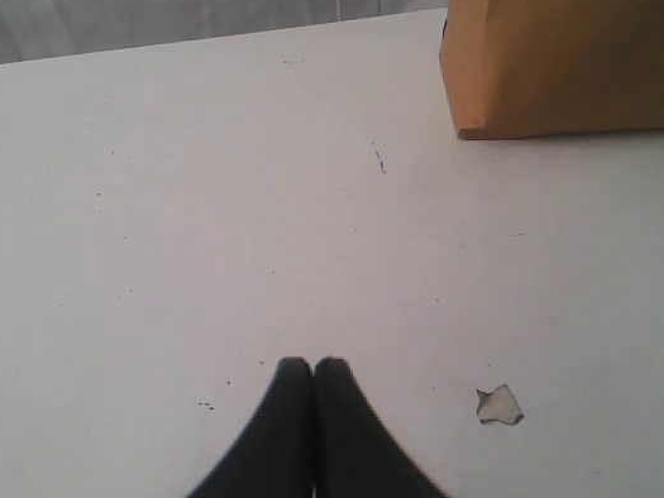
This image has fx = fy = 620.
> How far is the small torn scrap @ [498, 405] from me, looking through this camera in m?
0.302
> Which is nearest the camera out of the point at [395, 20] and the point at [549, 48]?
point at [549, 48]
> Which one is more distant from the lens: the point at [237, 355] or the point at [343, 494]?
point at [237, 355]
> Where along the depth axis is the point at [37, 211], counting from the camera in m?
0.442
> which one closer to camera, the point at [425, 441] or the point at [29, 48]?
point at [425, 441]
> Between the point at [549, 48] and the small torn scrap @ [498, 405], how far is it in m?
0.228
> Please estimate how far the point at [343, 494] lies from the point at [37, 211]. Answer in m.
0.429
